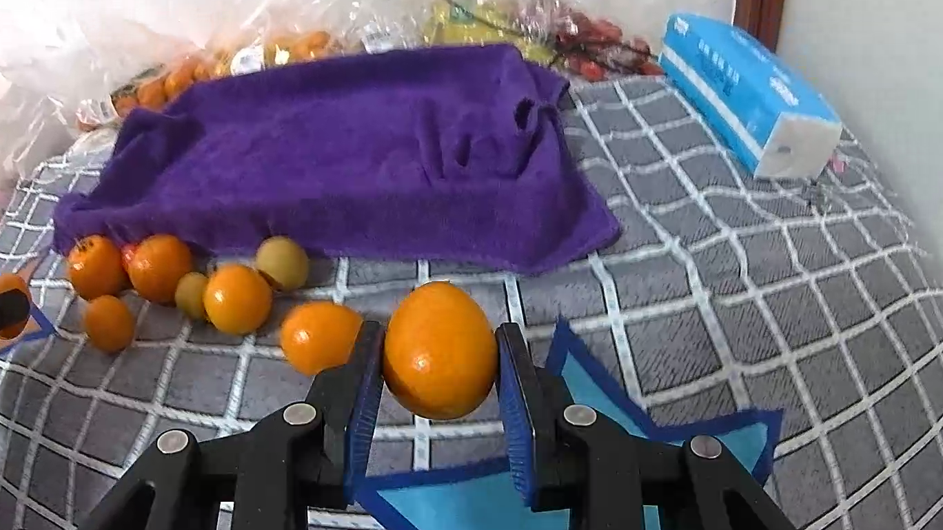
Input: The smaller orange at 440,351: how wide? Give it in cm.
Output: 2.9
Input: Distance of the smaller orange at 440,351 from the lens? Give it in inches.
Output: 4.0
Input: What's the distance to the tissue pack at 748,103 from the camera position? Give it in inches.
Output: 8.6
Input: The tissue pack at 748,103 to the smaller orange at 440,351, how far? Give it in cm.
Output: 26.3
